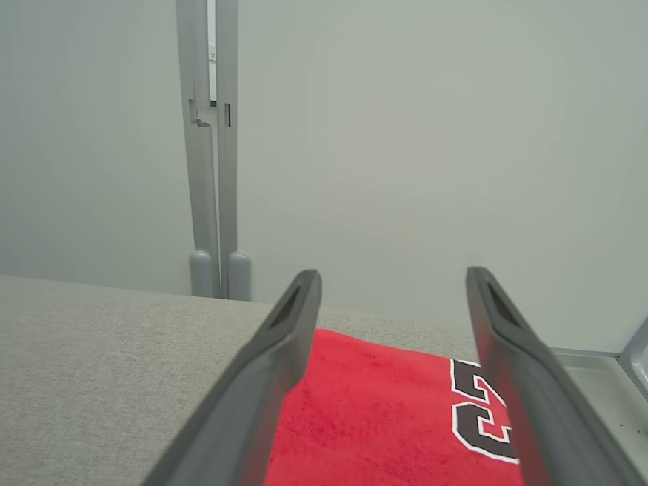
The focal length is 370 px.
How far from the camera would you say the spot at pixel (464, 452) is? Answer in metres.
0.203
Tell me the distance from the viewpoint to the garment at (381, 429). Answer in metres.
0.219
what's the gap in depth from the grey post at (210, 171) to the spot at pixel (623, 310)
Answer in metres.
0.104
